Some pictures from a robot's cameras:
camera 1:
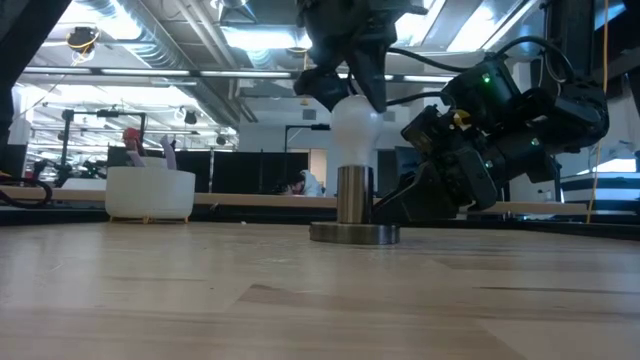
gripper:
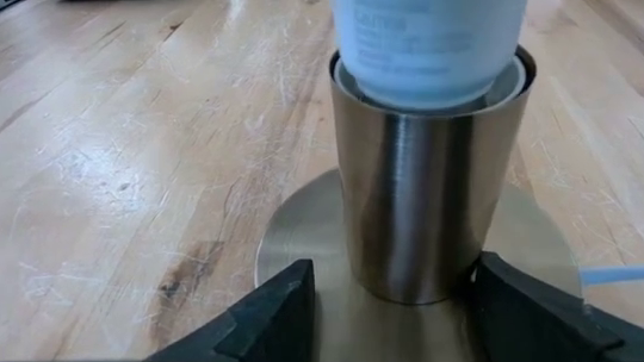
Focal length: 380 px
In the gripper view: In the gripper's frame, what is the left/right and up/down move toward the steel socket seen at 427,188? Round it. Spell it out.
Right by zero centimetres, up by three centimetres
